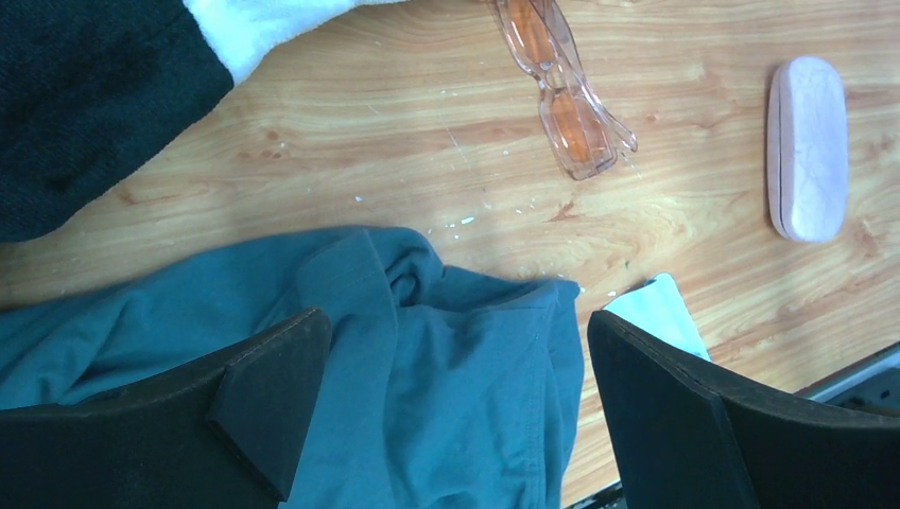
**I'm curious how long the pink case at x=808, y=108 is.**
That's around 15.5 centimeters.

